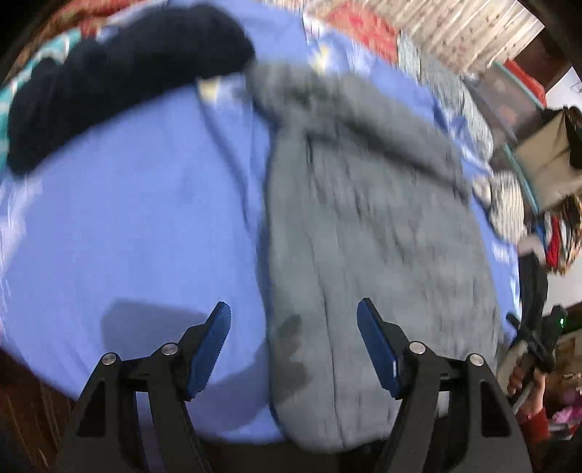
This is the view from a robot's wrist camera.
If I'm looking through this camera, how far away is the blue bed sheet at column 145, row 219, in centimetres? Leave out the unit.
18.9

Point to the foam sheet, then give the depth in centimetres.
not in view

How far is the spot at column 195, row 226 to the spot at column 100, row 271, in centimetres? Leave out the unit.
11.1

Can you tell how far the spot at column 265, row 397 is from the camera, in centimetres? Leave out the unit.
16.3

